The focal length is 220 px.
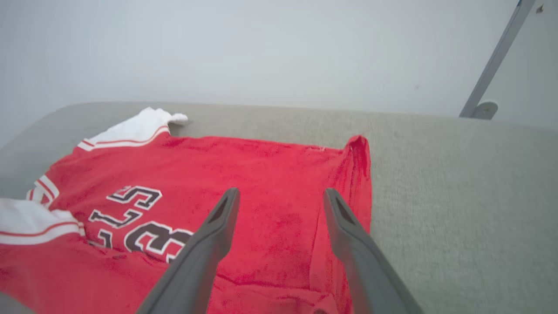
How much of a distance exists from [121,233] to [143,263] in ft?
0.164

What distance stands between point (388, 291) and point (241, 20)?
0.489 meters

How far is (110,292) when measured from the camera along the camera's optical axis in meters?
0.185

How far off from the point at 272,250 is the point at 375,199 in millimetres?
115

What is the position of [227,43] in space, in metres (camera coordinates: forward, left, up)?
(0.461, 0.109, 0.248)

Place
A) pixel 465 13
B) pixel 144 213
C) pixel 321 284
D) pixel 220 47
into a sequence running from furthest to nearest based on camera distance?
pixel 220 47 > pixel 465 13 > pixel 144 213 > pixel 321 284

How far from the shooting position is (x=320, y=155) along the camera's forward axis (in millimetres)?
263

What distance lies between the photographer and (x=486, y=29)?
13.21 inches

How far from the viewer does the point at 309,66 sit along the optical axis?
1.509ft

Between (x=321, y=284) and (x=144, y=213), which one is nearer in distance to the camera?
(x=321, y=284)

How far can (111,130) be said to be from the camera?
0.367 metres

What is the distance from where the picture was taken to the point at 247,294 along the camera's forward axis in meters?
0.168

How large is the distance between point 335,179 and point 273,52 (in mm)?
341

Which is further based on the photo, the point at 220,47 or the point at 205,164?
the point at 220,47

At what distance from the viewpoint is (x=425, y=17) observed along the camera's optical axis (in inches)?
13.69

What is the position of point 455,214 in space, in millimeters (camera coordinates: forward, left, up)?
(200, -169, -54)

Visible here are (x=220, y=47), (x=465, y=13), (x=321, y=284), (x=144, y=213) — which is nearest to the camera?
(x=321, y=284)

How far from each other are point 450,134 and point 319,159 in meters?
0.176

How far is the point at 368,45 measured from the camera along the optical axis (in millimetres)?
403

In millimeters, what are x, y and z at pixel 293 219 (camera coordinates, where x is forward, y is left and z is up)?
(211, -15, -60)

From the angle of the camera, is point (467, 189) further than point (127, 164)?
No

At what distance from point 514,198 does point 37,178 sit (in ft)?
2.025

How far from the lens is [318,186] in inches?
9.20
